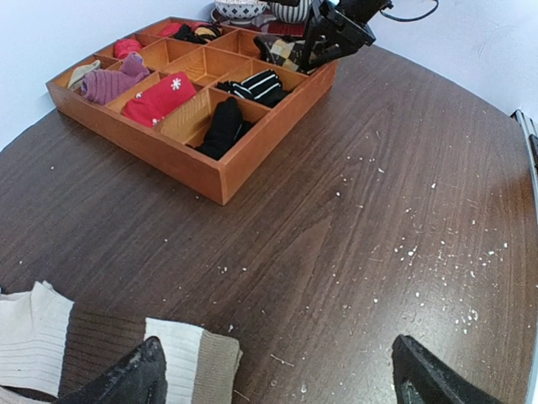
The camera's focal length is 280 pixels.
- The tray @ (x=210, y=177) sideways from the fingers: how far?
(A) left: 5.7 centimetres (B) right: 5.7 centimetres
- (A)
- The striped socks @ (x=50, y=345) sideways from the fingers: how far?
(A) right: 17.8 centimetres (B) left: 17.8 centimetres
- (B)
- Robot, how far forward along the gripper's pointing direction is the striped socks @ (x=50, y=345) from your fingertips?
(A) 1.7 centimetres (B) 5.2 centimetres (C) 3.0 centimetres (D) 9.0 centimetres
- (C)
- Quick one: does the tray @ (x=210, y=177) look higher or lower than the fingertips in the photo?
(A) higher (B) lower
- (A)
